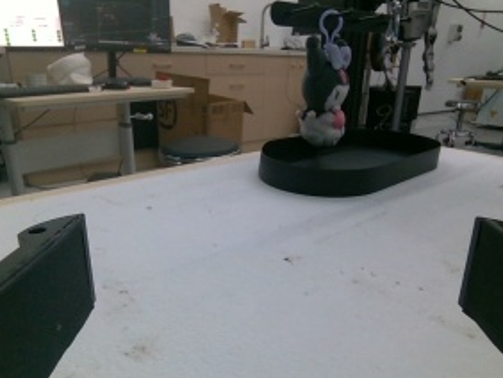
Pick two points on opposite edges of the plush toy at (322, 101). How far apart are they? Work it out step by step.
Actual size ≈ 14.3 cm
Opposite edges: (318, 145), (330, 35)
Apparent size = √((330 − 318)² + (145 − 35)²) = 111 px
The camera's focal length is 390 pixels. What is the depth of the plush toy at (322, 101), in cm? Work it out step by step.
Distance = focal length × actual size ÷ apparent size = 390 × 14.3 ÷ 111 = 50.2 cm
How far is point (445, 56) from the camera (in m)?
3.960
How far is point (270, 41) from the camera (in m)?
3.195
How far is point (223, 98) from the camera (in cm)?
242.1
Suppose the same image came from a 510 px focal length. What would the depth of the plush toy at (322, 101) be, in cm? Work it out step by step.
Distance = focal length × actual size ÷ apparent size = 510 × 14.3 ÷ 111 = 65.7 cm
